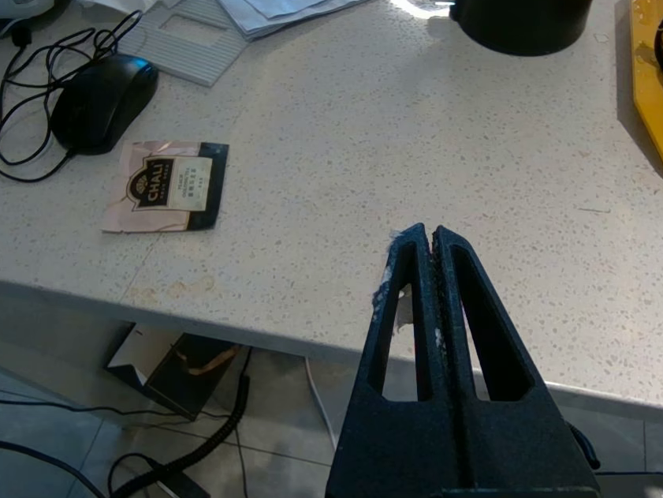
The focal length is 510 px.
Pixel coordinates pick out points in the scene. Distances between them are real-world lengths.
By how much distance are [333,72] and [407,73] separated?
0.241 ft

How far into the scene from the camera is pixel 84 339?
951 millimetres

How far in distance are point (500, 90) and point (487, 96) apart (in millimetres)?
16

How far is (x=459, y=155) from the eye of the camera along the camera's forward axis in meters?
0.44

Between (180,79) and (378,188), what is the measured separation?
24.2 centimetres

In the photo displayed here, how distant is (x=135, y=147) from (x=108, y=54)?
0.14 metres

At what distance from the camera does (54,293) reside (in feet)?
1.40

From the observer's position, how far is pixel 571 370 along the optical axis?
1.069 feet

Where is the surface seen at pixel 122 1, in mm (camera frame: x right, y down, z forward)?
(-220, -262, 568)

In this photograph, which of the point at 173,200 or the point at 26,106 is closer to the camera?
the point at 173,200

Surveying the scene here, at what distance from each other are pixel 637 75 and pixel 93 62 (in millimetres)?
504

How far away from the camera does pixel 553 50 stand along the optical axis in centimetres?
49.2

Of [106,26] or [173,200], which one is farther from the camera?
[106,26]

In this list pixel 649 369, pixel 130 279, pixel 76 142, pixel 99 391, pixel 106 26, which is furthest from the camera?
pixel 99 391

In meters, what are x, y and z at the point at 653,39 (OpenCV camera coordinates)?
(0.306, -0.200, 0.456)

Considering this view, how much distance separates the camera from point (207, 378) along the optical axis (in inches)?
47.94

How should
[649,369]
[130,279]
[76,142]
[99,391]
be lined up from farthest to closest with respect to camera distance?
[99,391] > [76,142] > [130,279] > [649,369]

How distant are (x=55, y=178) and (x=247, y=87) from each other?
19.2 cm

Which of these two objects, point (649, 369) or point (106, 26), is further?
point (106, 26)

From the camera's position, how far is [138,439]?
1280mm

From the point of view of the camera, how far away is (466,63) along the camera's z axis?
0.50m

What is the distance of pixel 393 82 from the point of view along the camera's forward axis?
0.49 metres

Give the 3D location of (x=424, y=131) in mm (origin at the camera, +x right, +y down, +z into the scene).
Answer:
(85, -106, 457)
